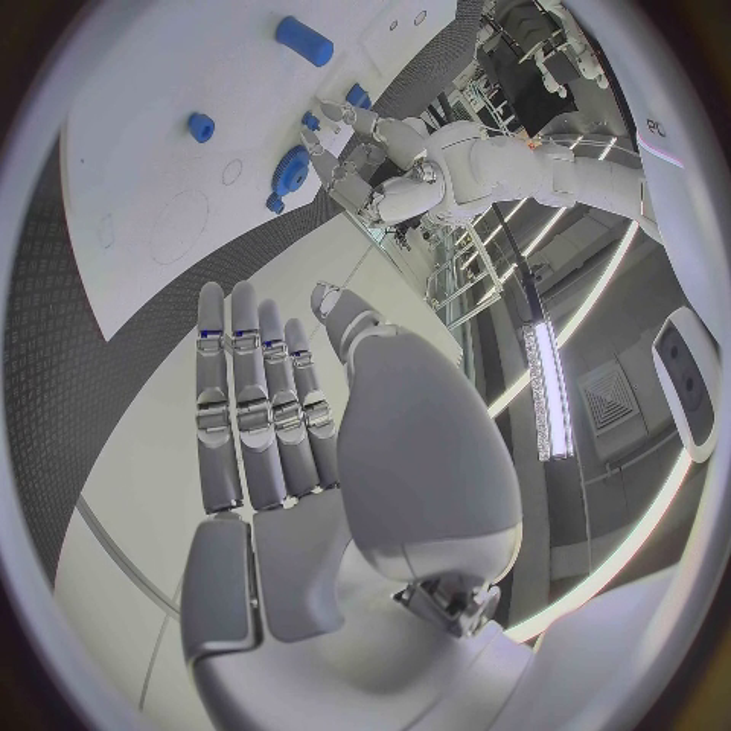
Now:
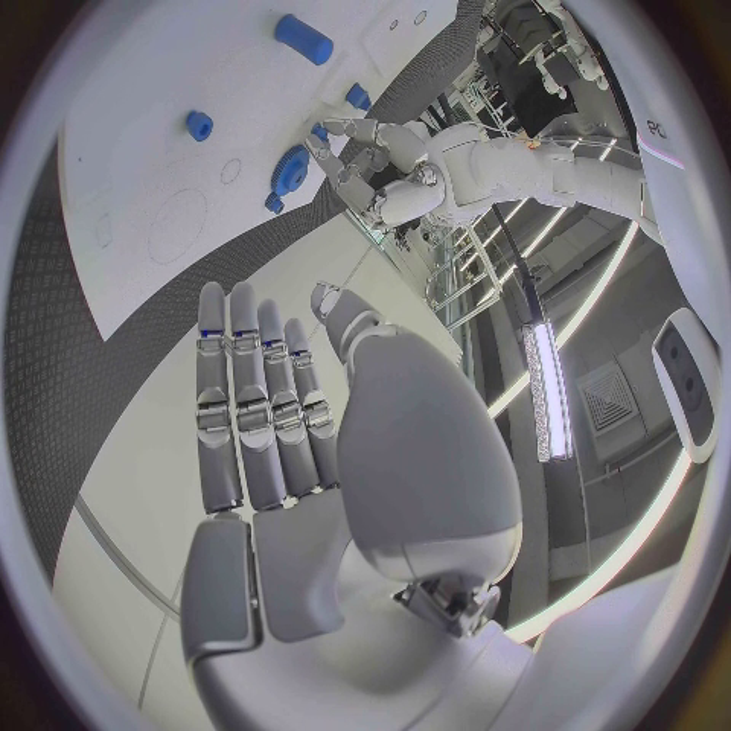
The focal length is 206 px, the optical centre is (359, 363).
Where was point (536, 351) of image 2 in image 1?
[536, 348]
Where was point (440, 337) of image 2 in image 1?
[441, 336]
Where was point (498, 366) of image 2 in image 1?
[499, 365]
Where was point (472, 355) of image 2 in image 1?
[473, 354]
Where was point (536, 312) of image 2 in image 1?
[537, 311]
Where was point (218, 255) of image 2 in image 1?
[219, 255]
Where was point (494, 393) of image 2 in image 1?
[494, 392]
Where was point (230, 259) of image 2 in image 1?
[231, 259]
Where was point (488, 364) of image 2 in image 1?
[488, 363]
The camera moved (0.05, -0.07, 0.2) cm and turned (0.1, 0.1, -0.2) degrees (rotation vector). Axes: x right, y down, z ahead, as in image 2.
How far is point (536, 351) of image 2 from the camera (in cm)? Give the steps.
Match in image 1: (536, 348)
Lens distortion: too large to triangulate
Depth by eye ≈ 51.6 cm
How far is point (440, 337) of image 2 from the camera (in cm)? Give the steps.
Match in image 1: (441, 336)
Lens distortion: small
Corrected for the turn = (441, 336) rotated by (-0.1, -0.1, 0.2) degrees = (441, 337)
Shift in x = 441 - 440 = 1 px, too small to triangulate
Depth by eye ≈ 131.0 cm
